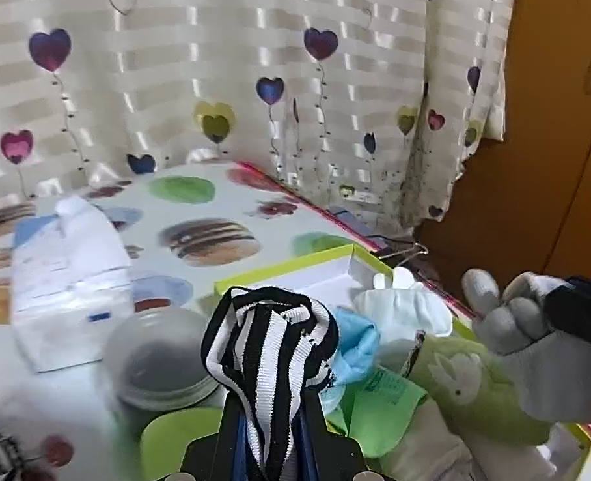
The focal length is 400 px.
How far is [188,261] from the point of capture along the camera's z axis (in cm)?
38.6

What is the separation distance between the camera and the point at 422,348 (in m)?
0.23

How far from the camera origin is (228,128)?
0.65m

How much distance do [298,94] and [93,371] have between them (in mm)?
604

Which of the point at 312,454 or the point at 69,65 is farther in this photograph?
the point at 69,65

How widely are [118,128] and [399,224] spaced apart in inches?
29.87

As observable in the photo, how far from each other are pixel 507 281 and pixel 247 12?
87.3cm

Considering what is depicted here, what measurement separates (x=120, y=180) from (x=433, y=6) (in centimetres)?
75.1

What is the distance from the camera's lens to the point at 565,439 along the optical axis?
0.22 metres

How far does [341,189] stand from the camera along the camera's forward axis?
0.89m

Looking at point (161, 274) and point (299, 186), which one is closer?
point (161, 274)

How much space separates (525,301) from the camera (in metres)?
0.16

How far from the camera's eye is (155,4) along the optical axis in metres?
0.47

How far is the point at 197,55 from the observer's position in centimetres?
55.4

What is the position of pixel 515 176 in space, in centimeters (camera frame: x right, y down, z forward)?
(54.4, -17.6, 88.7)

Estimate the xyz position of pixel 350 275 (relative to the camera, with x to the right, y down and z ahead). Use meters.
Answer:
(0.054, 0.034, 0.391)

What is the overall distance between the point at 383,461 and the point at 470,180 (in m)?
0.94

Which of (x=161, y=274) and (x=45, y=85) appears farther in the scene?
(x=45, y=85)

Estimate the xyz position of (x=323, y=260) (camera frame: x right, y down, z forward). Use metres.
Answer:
(0.026, 0.018, 0.366)

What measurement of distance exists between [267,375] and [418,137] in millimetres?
944

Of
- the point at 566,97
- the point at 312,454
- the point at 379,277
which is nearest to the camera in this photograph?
the point at 312,454

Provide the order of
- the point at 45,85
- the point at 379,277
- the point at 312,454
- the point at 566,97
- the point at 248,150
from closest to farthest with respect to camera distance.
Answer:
1. the point at 312,454
2. the point at 379,277
3. the point at 45,85
4. the point at 248,150
5. the point at 566,97

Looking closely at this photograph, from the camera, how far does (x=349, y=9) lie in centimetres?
66.5
